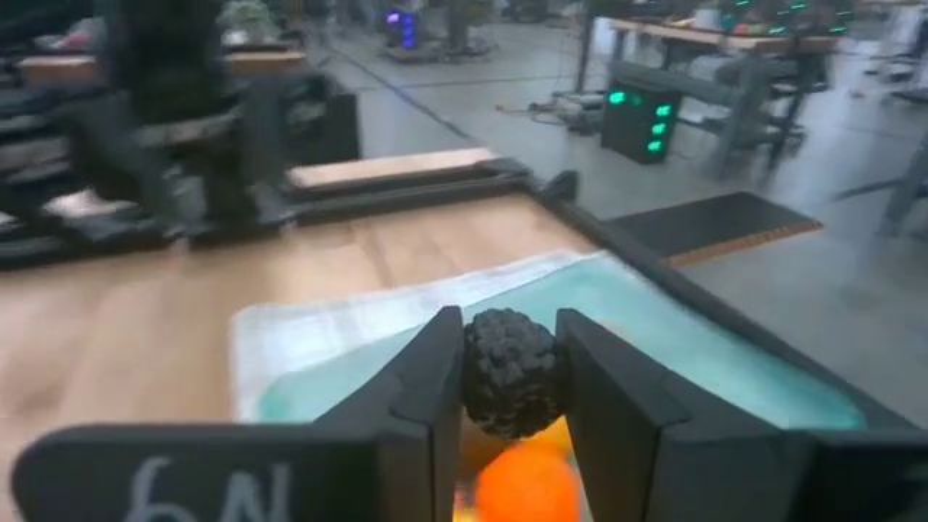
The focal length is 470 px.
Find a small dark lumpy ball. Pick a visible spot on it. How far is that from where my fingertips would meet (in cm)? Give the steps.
Where the fingertips would meet: pixel (508, 336), depth: about 10.9 cm
Small dark lumpy ball: pixel (516, 376), depth: about 8.9 cm
Forward = object depth - fingertip depth = 8.9 - 10.9 = -2.0 cm
Right of the fingertips: about 0.0 cm
Down from the fingertips: about 0.4 cm
Distance = sqrt(forward^2 + right^2 + down^2) = sqrt((-2.0)^2 + 0.0^2 + 0.4^2) = 2.0 cm
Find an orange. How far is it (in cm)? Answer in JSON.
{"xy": [527, 483], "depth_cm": 23.3}
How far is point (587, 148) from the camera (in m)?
3.328
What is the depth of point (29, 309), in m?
0.392
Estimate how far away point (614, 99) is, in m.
3.241
